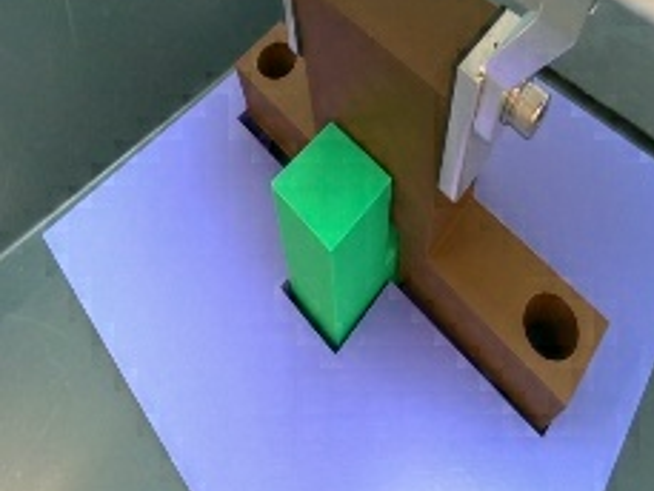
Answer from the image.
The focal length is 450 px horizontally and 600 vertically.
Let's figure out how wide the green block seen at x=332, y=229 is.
4.2 centimetres

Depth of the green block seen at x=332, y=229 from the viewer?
14.5 centimetres

